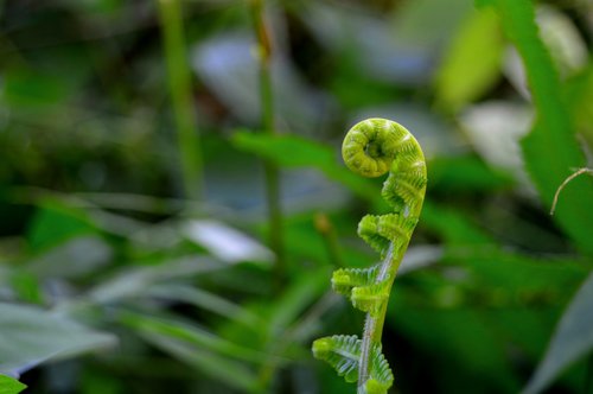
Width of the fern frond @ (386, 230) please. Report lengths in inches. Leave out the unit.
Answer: 0.4
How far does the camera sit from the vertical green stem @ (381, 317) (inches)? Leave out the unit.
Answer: 10.8
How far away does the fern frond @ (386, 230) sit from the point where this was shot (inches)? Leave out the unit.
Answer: 10.8
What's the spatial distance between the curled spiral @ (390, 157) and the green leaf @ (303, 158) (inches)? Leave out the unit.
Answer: 7.9
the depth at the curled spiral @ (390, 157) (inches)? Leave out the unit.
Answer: 11.1
